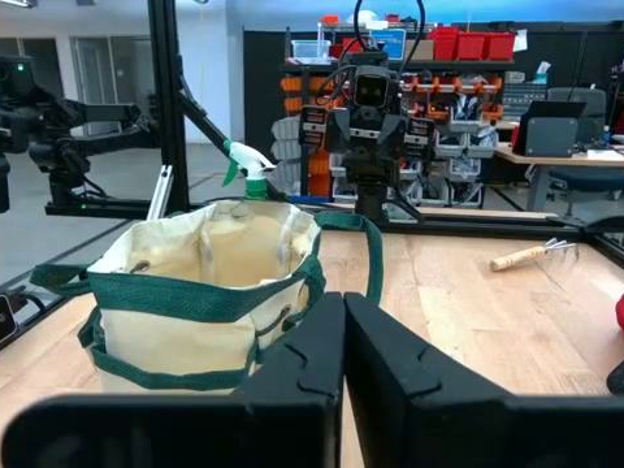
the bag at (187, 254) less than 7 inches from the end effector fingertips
No.

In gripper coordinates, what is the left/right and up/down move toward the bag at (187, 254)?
4.3 inches left, 3.4 inches down.

